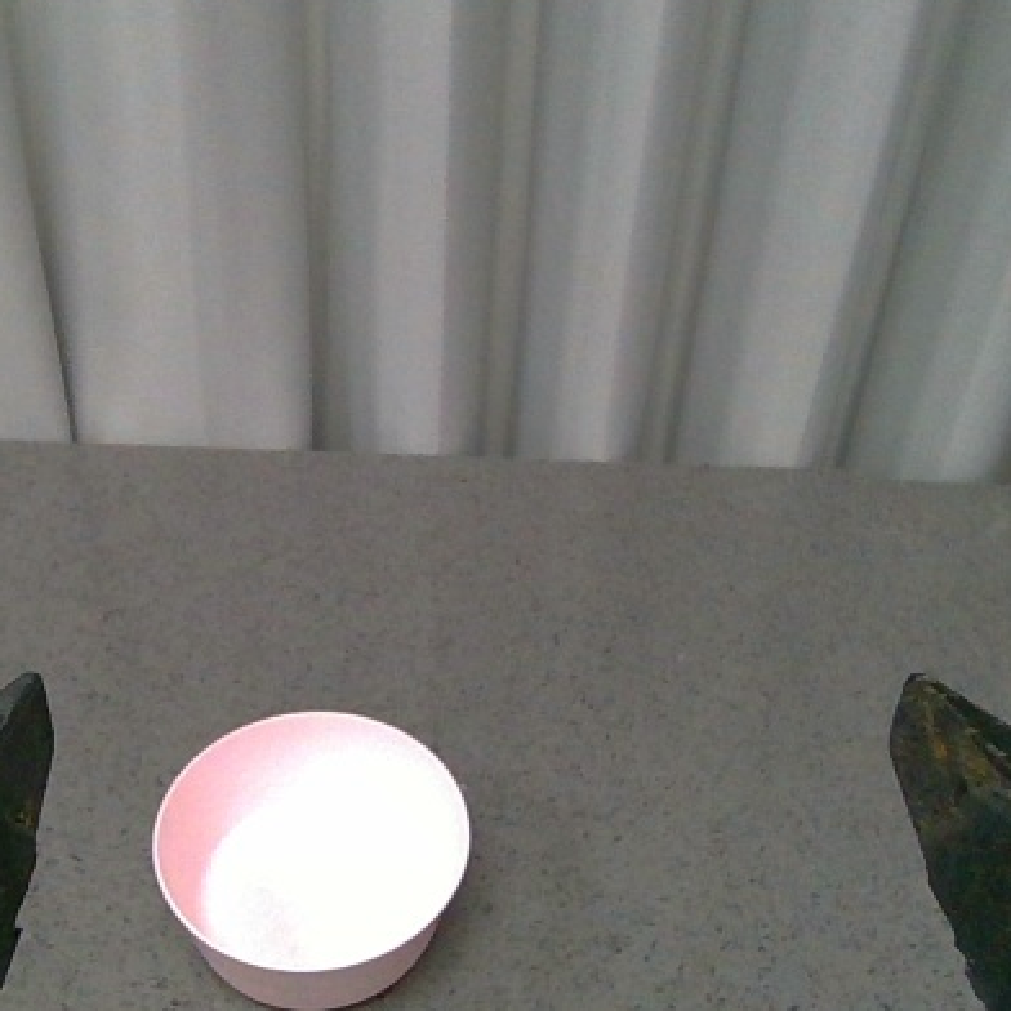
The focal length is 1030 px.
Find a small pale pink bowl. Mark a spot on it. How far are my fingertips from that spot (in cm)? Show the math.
Where the fingertips would meet: pixel (448, 699), depth ≈ 10.0 cm
Small pale pink bowl: pixel (310, 836), depth ≈ 44.3 cm
Forward = object depth − fingertip depth = 44.3 − 10.0 = 34.3 cm
Right of the fingertips ≈ -3.2 cm
Down from the fingertips ≈ 13.7 cm
Distance = √(forward² + right² + down²) = √(34.3² + (-3.2)² + 13.7²) = 37.1 cm
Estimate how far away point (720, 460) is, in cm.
76.7
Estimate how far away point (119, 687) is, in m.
0.532
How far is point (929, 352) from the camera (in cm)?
70.8
